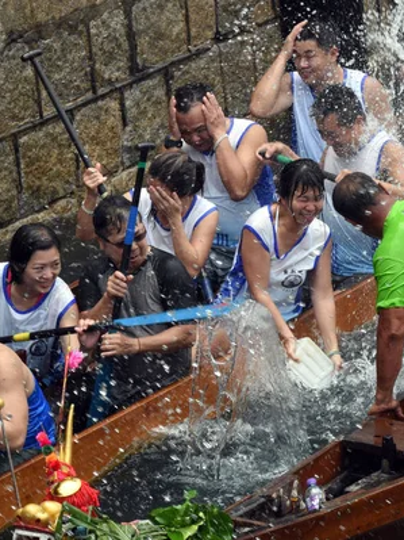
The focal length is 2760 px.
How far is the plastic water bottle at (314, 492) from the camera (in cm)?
1187.6
